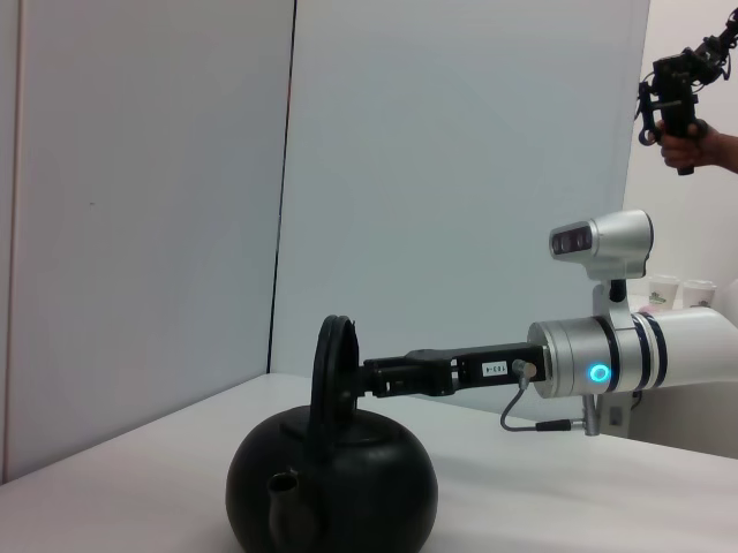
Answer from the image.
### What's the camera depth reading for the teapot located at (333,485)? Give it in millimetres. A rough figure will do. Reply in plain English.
Around 382 mm.

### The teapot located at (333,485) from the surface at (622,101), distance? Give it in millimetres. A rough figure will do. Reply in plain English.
Straight line: 535 mm.

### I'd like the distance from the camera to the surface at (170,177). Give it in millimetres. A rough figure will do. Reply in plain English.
It's 653 mm away.

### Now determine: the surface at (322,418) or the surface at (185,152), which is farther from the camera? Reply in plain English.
The surface at (185,152) is deeper.

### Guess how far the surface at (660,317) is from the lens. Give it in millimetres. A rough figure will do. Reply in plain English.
The depth is 529 mm.

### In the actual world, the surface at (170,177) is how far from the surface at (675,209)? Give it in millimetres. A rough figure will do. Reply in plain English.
It's about 1994 mm.

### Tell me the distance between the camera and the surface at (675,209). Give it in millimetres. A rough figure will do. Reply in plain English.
That's 2258 mm.

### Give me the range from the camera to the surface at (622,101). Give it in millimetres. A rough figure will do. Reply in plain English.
Depth: 728 mm.

